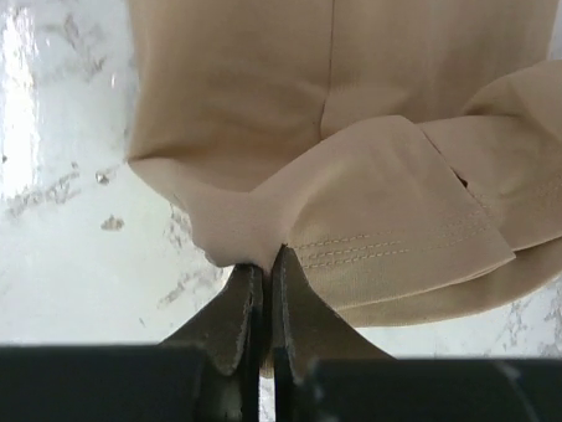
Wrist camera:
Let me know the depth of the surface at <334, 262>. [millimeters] The camera is 153 millimeters from the surface at <334, 262>.
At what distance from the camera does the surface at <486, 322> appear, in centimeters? 35.1 centimeters or so.
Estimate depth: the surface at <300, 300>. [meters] Depth: 0.105 meters.
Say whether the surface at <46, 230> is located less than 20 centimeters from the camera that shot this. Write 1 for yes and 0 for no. 0
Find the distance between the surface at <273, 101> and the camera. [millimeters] Around 240 millimeters.
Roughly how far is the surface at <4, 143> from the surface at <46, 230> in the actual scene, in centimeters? They're about 4.7 centimeters apart.
